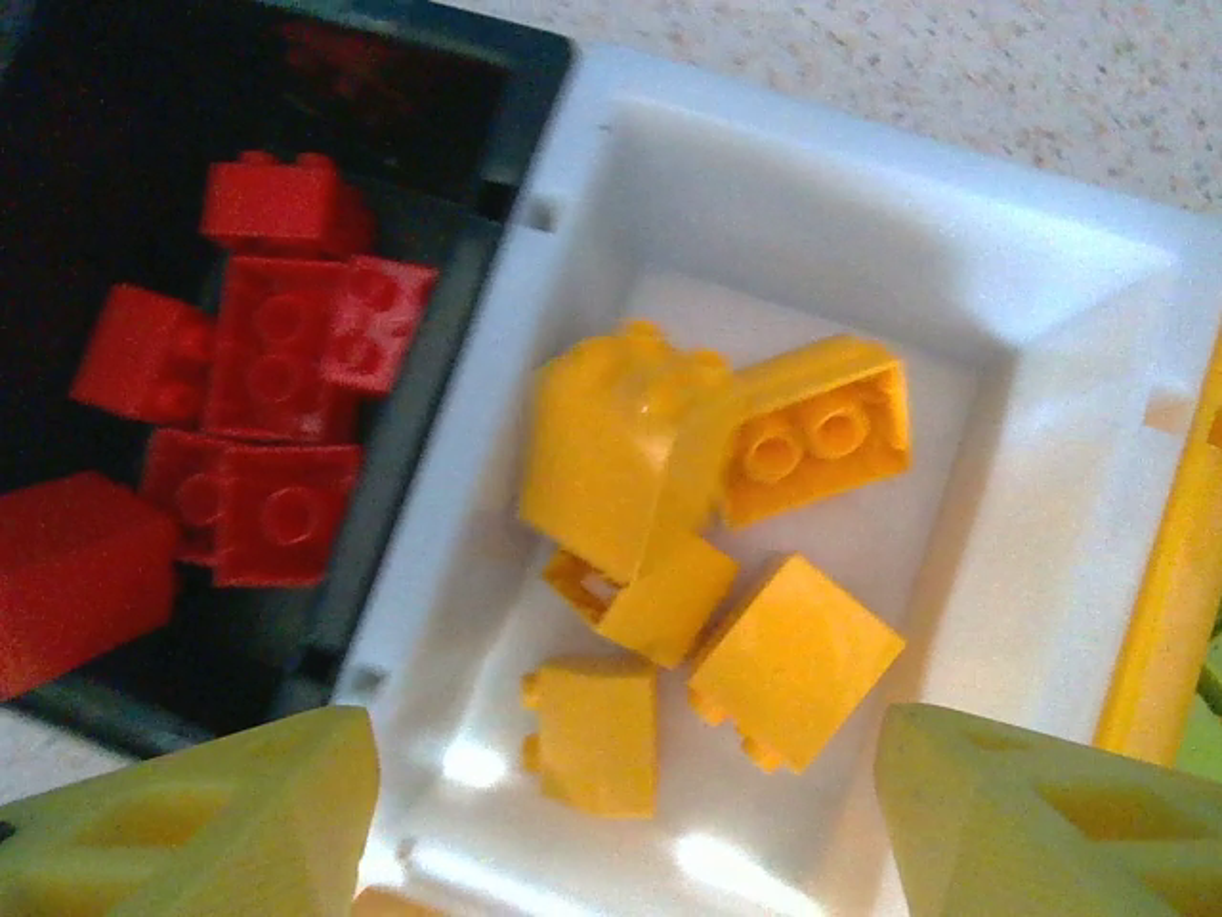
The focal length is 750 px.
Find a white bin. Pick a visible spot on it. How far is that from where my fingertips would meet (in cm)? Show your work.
Where the fingertips would meet: pixel (624, 743), depth ≈ 9.3 cm
White bin: pixel (749, 218), depth ≈ 16.2 cm
Ahead = object depth - fingertip depth = 16.2 - 9.3 = 6.9 cm
Right of the fingertips ≈ 2.8 cm
Down from the fingertips ≈ -8.8 cm
Distance = sqrt(ahead^2 + right^2 + down^2) = sqrt(6.9^2 + 2.8^2 + (-8.8)^2) = 11.5 cm
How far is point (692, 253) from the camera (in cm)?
19.0
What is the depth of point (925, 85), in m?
0.211
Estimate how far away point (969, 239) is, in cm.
14.1
